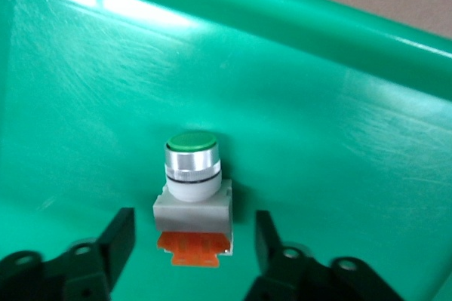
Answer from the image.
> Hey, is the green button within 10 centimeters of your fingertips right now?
Yes
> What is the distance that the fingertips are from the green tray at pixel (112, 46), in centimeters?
Approximately 11.1 centimeters
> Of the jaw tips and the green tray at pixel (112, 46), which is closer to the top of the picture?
The green tray at pixel (112, 46)
